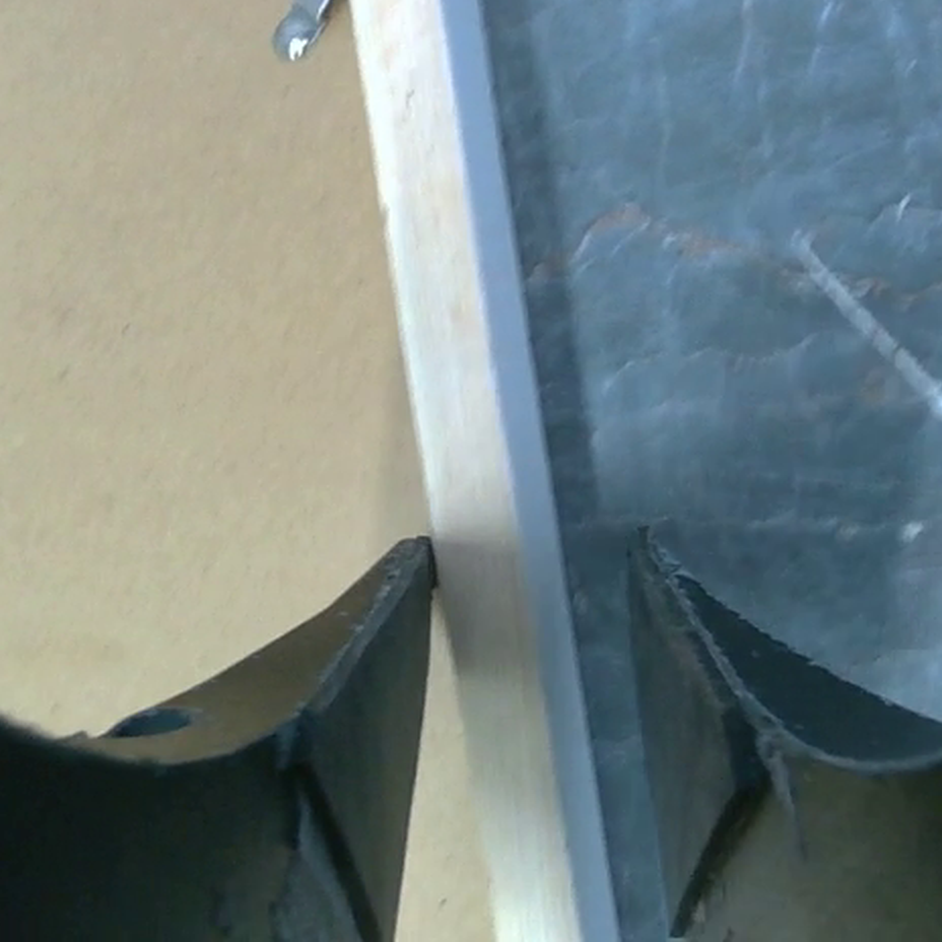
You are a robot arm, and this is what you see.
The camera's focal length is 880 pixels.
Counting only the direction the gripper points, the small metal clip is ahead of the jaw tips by 7.6 cm.
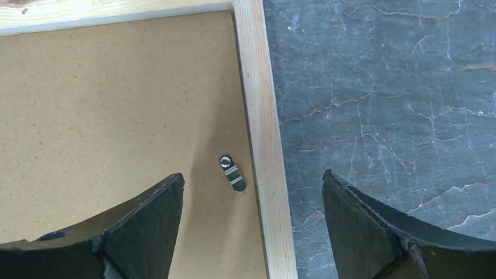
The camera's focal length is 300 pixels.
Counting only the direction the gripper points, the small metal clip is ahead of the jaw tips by 1.5 cm.
